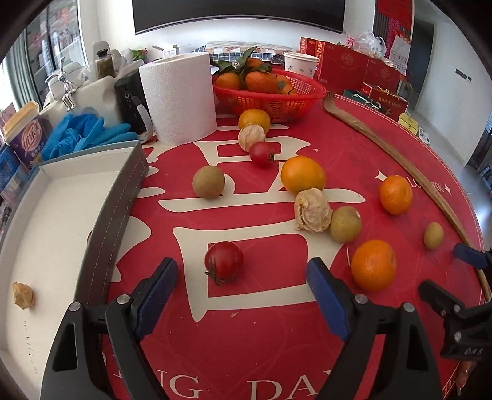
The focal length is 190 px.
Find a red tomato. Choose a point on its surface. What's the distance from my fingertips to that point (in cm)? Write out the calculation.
Where the fingertips would meet: pixel (241, 259), depth ≈ 13.1 cm
Red tomato: pixel (224, 262), depth ≈ 10.2 cm
Forward = object depth − fingertip depth = 10.2 − 13.1 = -2.9 cm
Right of the fingertips ≈ -0.9 cm
Down from the fingertips ≈ -0.6 cm
Distance = √(forward² + right² + down²) = √((-2.9)² + (-0.9)² + (-0.6)²) = 3.1 cm
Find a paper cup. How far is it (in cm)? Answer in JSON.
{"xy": [300, 63], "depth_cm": 26.0}
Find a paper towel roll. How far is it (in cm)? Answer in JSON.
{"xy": [180, 98], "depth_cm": 15.9}
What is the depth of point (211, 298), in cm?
10.8
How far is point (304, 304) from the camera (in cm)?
10.4
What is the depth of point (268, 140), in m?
0.205
